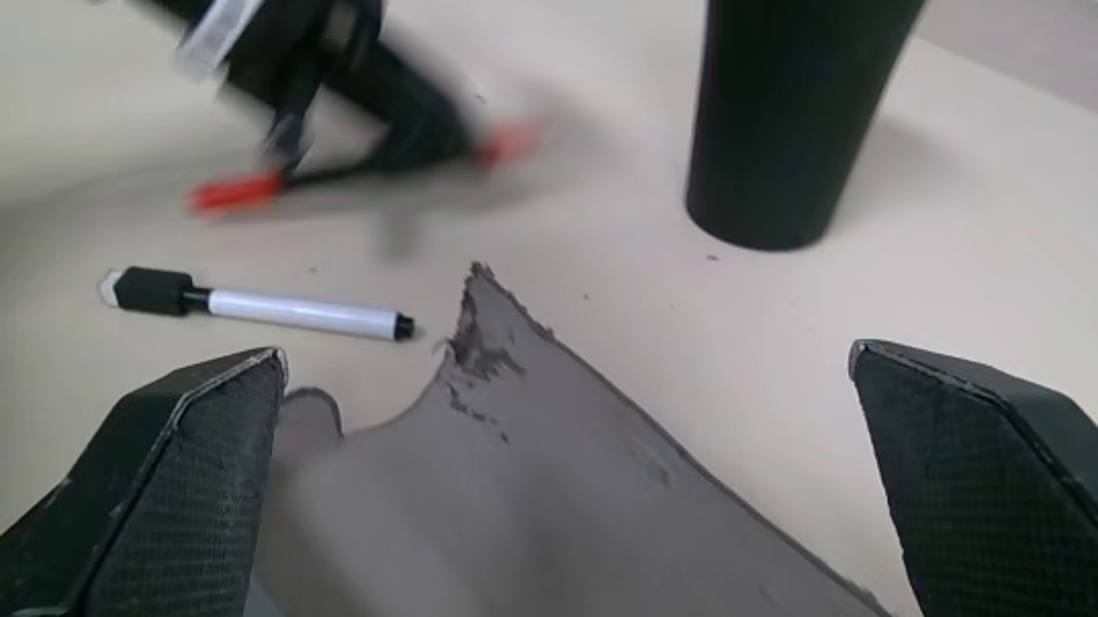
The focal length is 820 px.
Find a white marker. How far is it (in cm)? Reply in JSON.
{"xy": [142, 291], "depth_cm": 27.9}
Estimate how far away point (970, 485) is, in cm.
7.6
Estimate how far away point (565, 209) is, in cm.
33.5
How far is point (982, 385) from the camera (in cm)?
7.7
